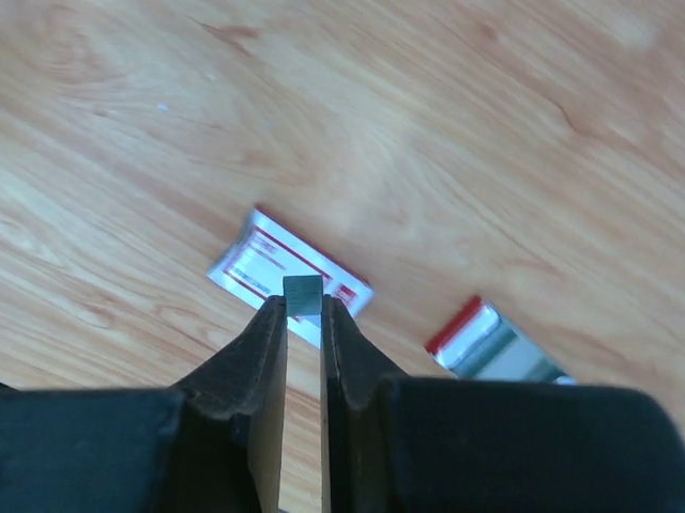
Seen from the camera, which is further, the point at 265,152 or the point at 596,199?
the point at 596,199

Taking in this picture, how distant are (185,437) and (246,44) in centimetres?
19.3

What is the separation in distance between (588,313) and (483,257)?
6.6 centimetres

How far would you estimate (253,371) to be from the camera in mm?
84

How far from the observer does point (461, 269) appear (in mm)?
232

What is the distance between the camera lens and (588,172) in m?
0.229

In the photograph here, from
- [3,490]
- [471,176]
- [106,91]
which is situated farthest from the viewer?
[471,176]

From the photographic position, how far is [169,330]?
0.221 m

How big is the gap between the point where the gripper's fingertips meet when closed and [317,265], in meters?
0.064

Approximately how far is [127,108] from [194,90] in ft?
0.101

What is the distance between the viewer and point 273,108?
0.665 ft

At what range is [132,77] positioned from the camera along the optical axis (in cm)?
19.2

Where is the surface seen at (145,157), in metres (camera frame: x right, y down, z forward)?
(-0.090, -0.045, 0.200)

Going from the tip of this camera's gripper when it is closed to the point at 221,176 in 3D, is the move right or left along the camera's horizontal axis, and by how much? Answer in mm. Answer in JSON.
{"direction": "left", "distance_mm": 37}

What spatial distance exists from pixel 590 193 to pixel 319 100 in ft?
0.452

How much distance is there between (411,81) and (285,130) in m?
0.061

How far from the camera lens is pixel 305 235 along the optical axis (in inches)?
8.59

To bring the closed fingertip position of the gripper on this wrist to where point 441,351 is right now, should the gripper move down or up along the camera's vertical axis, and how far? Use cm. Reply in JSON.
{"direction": "down", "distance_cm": 2.9}

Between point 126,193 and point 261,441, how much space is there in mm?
172

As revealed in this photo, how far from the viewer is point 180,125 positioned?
199 mm

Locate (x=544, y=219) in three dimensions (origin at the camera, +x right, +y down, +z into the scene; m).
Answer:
(0.097, -0.018, 0.231)

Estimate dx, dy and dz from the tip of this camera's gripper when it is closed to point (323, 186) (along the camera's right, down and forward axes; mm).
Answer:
(10, -50, 66)

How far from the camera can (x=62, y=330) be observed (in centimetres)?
21.4

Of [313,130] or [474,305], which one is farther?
[474,305]

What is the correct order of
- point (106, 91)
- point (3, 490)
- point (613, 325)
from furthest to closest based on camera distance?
point (613, 325)
point (106, 91)
point (3, 490)

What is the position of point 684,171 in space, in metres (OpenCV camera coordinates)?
(0.164, -0.041, 0.234)

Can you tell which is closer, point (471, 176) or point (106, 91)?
point (106, 91)
